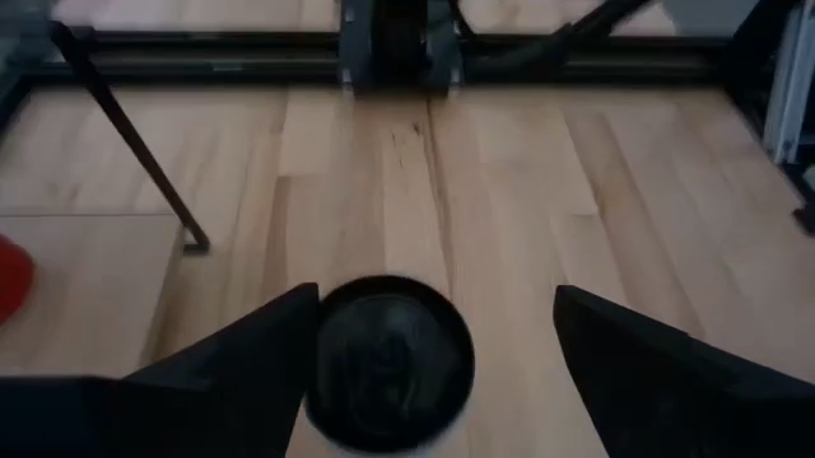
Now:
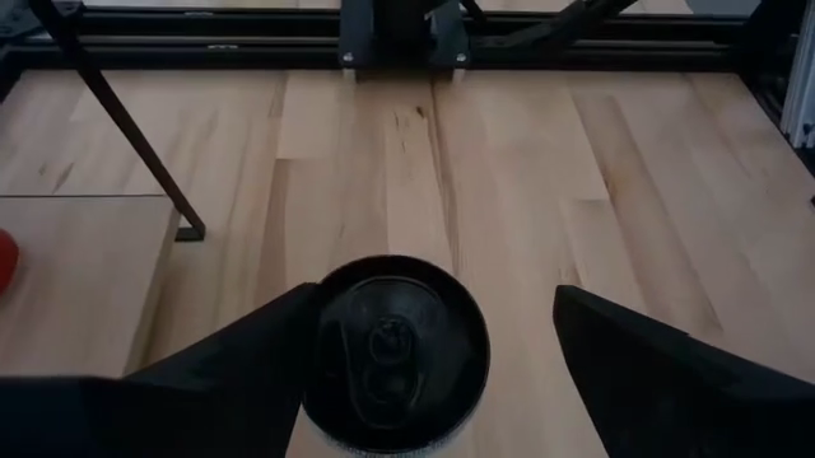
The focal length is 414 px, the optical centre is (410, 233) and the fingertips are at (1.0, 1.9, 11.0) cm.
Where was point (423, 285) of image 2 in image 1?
[415, 302]
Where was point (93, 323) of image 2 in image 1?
[105, 334]
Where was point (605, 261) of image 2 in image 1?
[594, 273]
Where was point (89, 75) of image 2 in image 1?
[101, 98]
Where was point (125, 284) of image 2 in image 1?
[135, 298]
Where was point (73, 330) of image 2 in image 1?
[85, 340]
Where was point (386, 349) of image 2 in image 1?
[381, 360]
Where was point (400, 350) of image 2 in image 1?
[394, 361]
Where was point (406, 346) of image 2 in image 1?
[399, 358]
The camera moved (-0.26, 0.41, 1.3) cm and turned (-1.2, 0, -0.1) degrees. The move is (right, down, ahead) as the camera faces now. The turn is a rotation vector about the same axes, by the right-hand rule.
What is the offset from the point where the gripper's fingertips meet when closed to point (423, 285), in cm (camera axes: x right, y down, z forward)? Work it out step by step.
Match in image 1: (415, 302)
Lens distortion: small
With the camera's turn undone = (415, 302) rotated by (1.2, 0, 0.1) degrees = (415, 293)
Shift in x = 415 − 423 = -8 px, too small to triangulate
Depth by eye ≈ 12.1 cm
Right of the camera = (x − centre x) × depth ÷ focal length = (423 − 410) × 12.1 ÷ 414 = 0.4 cm
Down from the camera = (y − centre y) × depth ÷ focal length = (285 − 233) × 12.1 ÷ 414 = 1.5 cm
From the fingertips = (right, down, depth) − fingertips = (0.4, 1.5, 12.1) − (1.0, 1.9, 11.0) = (-0.6, -0.4, 1.1) cm
Between the fingers? maybe
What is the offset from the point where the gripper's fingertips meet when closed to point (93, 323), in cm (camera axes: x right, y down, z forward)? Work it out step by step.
Match in image 1: (105, 334)
Lens distortion: small
With the camera's turn undone = (105, 334) rotated by (1.2, 0, 0.1) degrees = (106, 324)
Shift in x = 106 − 93 = 13 px
Pixels from centre = 106 − 410 = -304 px
Depth = (focal length × move right − pixels from centre × move ahead) ÷ shift = (414 × (-0.26) − (-304) × 1.3) ÷ 13 = (-107.64 − (-395.2)) ÷ 13 = 287.56 ÷ 13 = 22.1 cm
Right of the camera ≈ -17.1 cm
Down from the camera ≈ 4.9 cm
From the fingertips = (right, down, depth) − fingertips = (-17.1, 4.9, 22.1) − (1.0, 1.9, 11.0) = (-18.1, 3.0, 11.1) cm
Between the fingers? no
